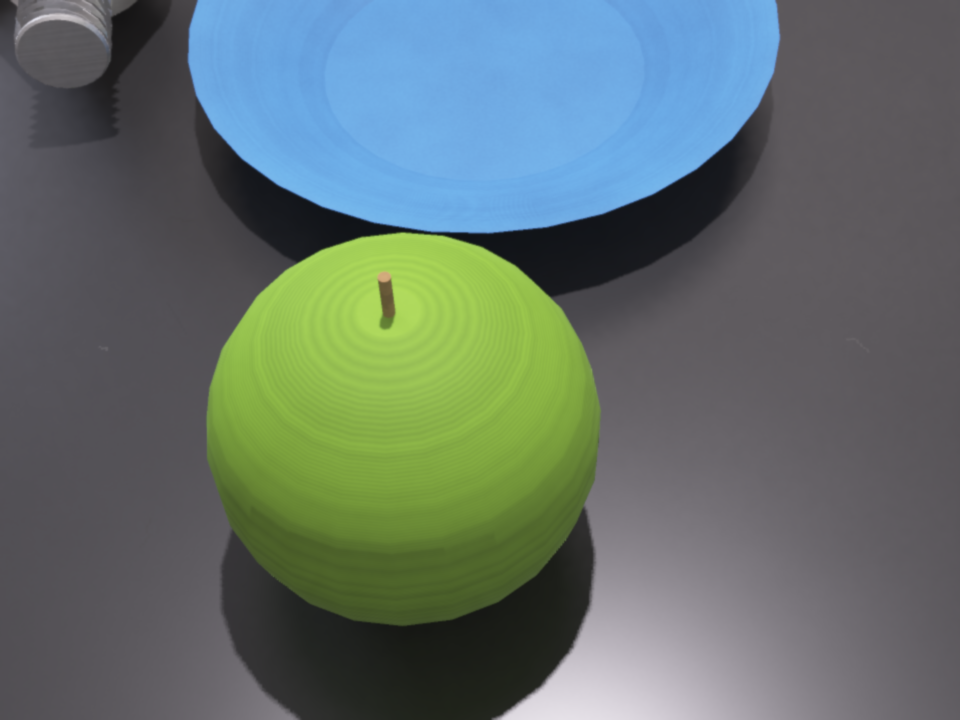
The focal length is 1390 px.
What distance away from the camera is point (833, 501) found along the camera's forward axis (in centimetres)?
31.8

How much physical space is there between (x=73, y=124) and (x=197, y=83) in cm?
4.8

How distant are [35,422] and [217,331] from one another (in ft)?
0.163

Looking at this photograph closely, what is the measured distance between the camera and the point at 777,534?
314 mm

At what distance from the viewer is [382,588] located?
0.857 ft

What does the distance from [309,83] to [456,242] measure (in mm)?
138

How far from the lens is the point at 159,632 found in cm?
30.4

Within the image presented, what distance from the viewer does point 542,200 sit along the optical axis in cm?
35.9

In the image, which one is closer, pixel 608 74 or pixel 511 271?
pixel 511 271

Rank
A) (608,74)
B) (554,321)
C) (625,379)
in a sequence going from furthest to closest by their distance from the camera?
1. (608,74)
2. (625,379)
3. (554,321)

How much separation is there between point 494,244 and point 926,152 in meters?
0.124

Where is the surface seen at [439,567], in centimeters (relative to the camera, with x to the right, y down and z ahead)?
(-0.8, 3.9, 25.9)

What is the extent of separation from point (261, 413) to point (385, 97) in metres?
0.167

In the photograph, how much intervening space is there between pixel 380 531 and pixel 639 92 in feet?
0.629

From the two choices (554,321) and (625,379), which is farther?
(625,379)

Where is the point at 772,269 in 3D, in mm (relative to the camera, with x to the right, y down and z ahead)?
(76, -23, 361)

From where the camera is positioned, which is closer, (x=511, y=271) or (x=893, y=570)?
(x=511, y=271)

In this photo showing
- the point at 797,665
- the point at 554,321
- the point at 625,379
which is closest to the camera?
the point at 554,321

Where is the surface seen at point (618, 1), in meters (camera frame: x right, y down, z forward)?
(0.042, -0.109, 0.422)

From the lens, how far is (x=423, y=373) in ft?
0.831

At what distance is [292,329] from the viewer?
0.860 feet

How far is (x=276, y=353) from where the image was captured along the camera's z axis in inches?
10.28

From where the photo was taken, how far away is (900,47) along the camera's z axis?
413 mm
